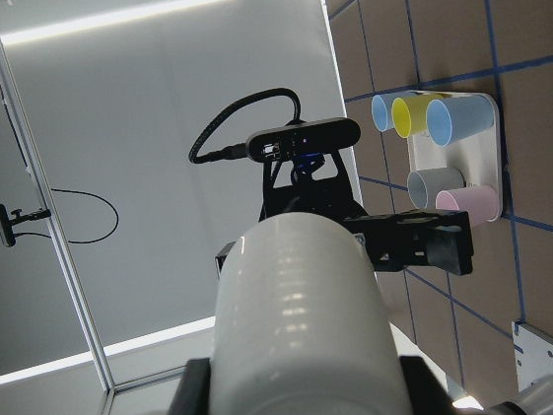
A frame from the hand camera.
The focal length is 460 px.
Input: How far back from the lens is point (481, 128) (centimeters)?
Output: I'd estimate 73.8 cm.
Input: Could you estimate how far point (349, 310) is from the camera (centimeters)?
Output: Close to 14.0 cm.
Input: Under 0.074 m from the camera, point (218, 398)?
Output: nope
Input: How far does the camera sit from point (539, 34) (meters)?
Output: Looks like 0.607 m.
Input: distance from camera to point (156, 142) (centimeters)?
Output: 201.1 cm from the camera.
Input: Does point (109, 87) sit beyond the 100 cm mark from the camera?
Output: yep
